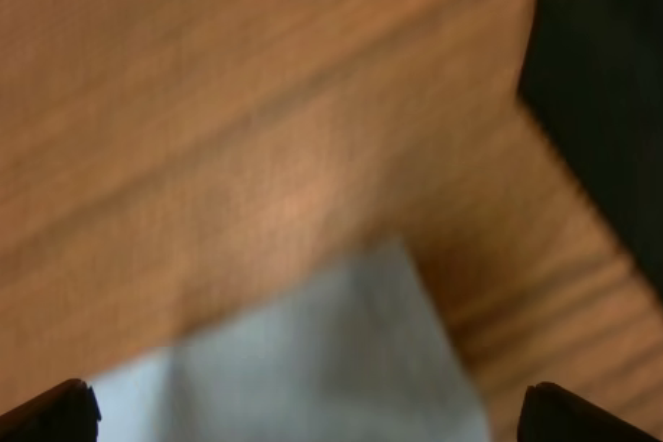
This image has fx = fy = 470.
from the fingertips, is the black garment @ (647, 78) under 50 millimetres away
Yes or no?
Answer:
No.
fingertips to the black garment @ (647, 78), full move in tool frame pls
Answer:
Right 93 millimetres, then up 57 millimetres, then forward 63 millimetres.
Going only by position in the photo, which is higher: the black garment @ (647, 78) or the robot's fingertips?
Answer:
The black garment @ (647, 78).
